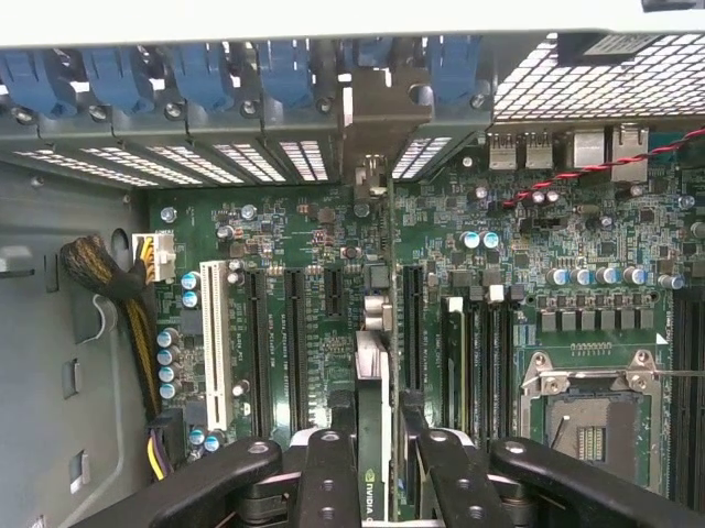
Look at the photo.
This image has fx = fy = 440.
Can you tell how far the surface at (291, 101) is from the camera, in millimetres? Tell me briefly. The z-distance from the camera to the surface at (291, 101) is 108 millimetres.
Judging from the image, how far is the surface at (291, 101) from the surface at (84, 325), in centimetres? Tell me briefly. The surface at (291, 101) and the surface at (84, 325) sit about 13.4 centimetres from each other.
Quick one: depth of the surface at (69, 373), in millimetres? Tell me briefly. In camera coordinates, the surface at (69, 373) has a depth of 170 millimetres.
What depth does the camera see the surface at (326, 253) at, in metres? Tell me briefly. The surface at (326, 253) has a depth from the camera of 0.226 metres.
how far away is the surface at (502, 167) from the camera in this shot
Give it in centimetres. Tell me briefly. Looking through the camera, the surface at (502, 167) is about 21.0 centimetres away.
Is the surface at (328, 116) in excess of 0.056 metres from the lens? yes
